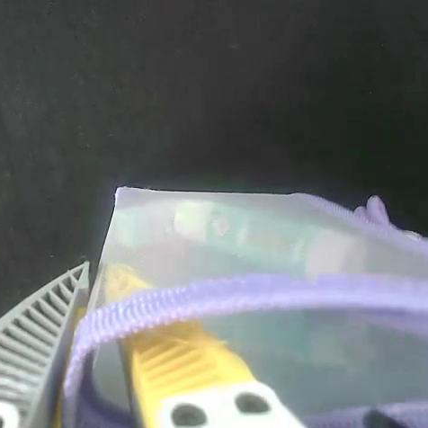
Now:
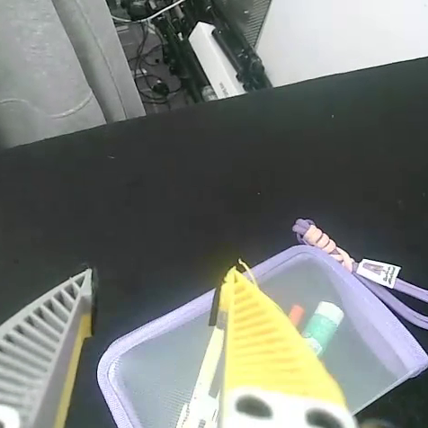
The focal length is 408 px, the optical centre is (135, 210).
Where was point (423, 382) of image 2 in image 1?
out of view
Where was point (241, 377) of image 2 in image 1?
on the gripper
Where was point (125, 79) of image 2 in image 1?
out of view
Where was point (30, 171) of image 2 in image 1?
out of view
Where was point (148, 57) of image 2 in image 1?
out of view
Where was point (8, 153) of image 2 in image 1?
out of view
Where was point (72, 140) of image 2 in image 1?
out of view
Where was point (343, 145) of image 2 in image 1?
out of view
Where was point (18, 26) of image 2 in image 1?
out of view
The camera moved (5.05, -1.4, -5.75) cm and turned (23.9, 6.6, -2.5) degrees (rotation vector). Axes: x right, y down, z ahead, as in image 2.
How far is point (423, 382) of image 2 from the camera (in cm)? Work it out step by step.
Match in image 1: out of view, so can't triangulate
Depth by eye ≈ 31.1 cm
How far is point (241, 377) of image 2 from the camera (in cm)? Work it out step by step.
Match in image 1: it moves with the camera, so can't triangulate
Depth by eye ≈ 8.7 cm
